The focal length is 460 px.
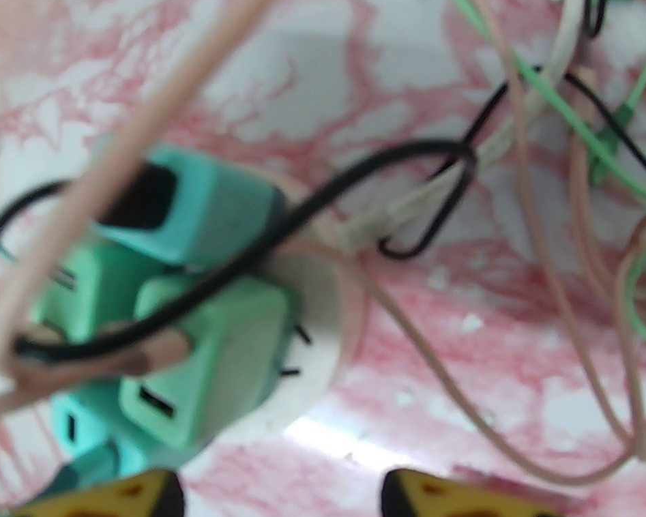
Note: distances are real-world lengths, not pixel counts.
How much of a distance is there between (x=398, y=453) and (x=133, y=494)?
0.11 m

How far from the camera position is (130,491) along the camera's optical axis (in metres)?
0.07

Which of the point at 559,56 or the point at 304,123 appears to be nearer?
the point at 559,56

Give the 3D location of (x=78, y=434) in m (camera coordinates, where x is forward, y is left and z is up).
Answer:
(0.114, 0.072, -0.053)

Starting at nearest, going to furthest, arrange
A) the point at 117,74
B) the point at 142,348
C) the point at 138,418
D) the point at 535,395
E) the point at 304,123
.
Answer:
1. the point at 142,348
2. the point at 138,418
3. the point at 535,395
4. the point at 304,123
5. the point at 117,74

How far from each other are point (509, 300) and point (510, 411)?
1.59 inches

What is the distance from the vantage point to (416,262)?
0.15m

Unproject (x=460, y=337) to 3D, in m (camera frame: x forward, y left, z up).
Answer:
(0.151, -0.048, -0.027)

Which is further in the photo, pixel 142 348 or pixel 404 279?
pixel 404 279

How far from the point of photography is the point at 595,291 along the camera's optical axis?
5.23 inches

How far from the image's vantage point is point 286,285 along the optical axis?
135 mm

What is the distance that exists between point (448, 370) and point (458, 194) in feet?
0.20

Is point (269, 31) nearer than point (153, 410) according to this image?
No

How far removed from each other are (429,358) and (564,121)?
9.6cm

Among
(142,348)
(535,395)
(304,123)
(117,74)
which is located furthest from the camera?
(117,74)

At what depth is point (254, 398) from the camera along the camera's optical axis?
0.12 meters

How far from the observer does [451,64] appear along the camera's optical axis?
0.14 meters

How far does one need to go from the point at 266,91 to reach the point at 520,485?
0.18 m

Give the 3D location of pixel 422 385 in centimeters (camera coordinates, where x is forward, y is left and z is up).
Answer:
(15.6, -3.6, -4.5)

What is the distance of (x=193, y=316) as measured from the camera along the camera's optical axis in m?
0.10

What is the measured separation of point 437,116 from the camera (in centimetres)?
14.9

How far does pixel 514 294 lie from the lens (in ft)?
0.47

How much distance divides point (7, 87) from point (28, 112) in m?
0.04
